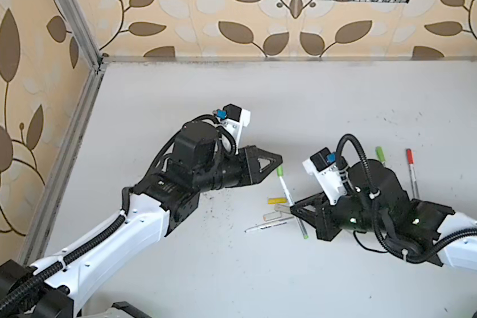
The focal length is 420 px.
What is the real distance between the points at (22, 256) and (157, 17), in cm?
67.2
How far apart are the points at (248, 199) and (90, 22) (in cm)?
69.2
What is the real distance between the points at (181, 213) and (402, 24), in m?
0.849
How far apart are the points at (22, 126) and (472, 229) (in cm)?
91.6
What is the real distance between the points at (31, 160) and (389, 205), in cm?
82.0
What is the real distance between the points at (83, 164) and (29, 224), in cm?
17.4
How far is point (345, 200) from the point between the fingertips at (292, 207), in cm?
12.4
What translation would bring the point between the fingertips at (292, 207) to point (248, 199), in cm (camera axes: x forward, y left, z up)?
16.1, 9.1, -2.2
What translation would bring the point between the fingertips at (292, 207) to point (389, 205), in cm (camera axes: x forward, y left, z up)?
-17.0, -13.5, 4.7
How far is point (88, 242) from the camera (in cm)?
48.5
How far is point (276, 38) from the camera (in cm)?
121.9
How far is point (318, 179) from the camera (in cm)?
72.2
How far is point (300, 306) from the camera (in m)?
0.836
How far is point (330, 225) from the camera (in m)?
0.708
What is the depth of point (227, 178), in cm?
70.6
